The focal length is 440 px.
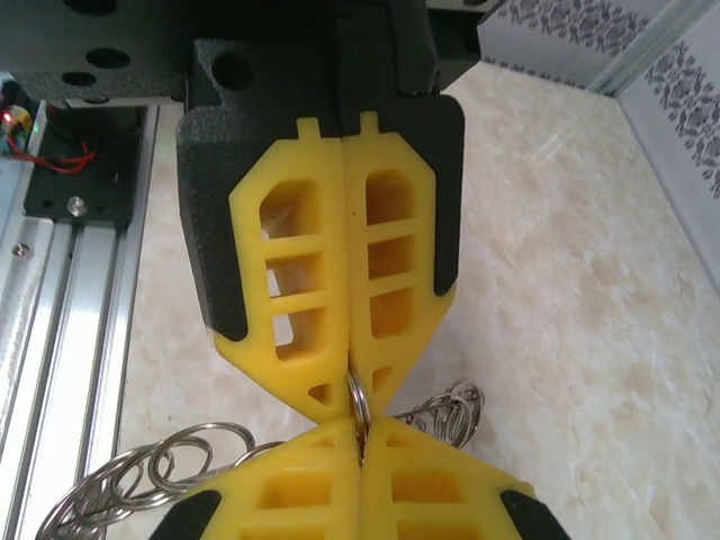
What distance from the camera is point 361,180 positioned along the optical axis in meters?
0.08

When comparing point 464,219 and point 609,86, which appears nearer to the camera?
point 464,219

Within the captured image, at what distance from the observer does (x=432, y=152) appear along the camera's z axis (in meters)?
0.08

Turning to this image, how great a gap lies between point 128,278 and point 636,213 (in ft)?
2.08

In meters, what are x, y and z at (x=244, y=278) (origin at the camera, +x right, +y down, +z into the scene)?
(-0.020, 0.001, 0.075)

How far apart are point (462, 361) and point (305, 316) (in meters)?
0.34

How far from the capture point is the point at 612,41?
0.73m

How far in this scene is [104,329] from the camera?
309 mm

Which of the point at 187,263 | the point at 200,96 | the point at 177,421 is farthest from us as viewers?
the point at 187,263

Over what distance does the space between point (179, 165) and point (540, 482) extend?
1.328 ft

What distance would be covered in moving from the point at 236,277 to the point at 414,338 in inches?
1.57

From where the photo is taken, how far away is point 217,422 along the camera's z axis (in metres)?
0.30

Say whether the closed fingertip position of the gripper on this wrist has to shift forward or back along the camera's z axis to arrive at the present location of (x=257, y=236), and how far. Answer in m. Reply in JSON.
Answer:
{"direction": "back", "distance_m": 0.019}

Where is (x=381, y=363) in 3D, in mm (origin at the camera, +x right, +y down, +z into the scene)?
(5, 19, 92)

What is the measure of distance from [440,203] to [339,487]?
0.05 metres

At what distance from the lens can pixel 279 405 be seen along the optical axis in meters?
0.33

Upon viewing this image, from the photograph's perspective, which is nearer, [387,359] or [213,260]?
[213,260]

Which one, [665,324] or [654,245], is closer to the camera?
[665,324]

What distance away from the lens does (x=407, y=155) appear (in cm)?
8.1

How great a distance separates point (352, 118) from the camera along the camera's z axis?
7.5 cm

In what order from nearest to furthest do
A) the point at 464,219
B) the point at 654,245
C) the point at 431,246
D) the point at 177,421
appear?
the point at 431,246 → the point at 177,421 → the point at 464,219 → the point at 654,245

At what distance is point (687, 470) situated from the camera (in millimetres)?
435

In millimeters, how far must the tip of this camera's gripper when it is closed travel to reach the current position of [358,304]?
31

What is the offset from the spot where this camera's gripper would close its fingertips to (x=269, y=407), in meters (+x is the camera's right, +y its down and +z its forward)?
(-0.067, 0.062, 0.231)

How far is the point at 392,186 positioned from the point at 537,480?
37.4 centimetres

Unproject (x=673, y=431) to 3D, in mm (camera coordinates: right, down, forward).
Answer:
(323, 162, 451)

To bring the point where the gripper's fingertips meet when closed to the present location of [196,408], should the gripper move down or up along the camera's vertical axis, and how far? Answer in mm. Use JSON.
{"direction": "down", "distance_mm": 58}
